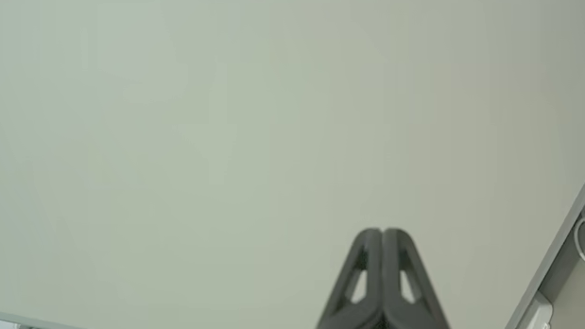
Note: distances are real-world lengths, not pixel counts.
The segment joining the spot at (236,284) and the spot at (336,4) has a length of 525 millimetres.
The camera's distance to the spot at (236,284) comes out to 887 millimetres.
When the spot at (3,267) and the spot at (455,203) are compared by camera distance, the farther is the spot at (3,267).
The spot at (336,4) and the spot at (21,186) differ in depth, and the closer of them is the spot at (336,4).
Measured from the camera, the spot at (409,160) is 736 millimetres away.
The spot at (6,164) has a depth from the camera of 836 millimetres.
